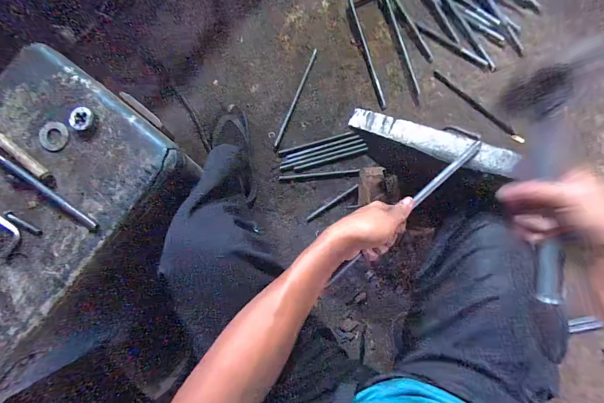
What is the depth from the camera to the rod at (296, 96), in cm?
83.3
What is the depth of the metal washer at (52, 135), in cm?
45.2
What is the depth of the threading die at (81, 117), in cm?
44.4
